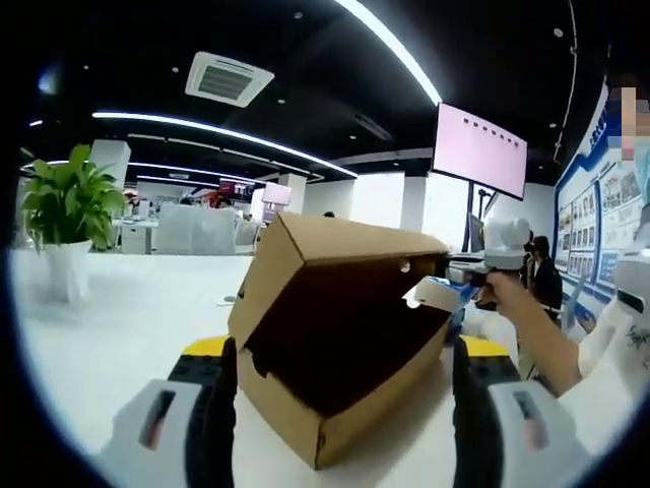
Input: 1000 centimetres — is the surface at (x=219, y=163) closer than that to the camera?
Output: Yes.
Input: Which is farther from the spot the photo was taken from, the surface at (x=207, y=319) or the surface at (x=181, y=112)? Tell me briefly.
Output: That's the surface at (x=181, y=112).
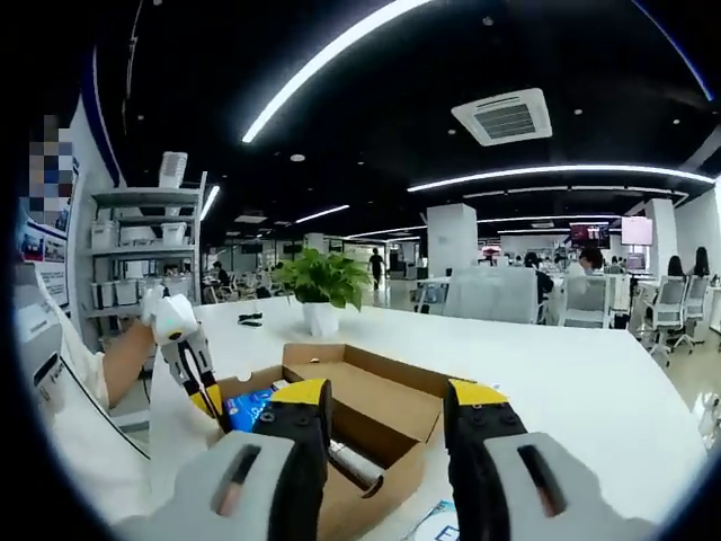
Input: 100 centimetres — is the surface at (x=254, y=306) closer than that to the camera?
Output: No.
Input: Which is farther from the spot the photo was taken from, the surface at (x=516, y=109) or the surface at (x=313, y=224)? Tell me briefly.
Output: That's the surface at (x=313, y=224).
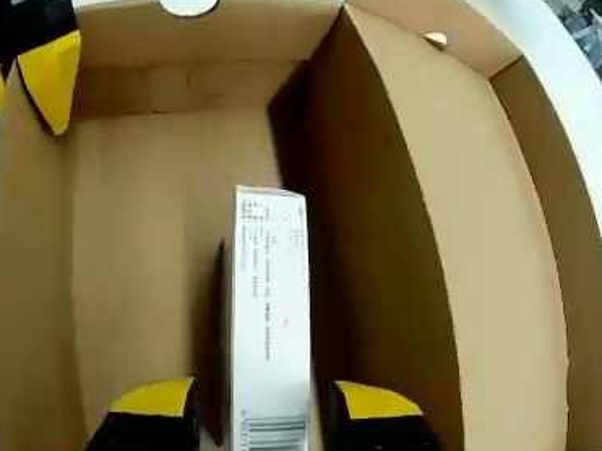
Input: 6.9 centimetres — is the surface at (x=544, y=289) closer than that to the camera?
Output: No.
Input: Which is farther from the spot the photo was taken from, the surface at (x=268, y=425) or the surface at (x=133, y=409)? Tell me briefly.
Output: That's the surface at (x=268, y=425).
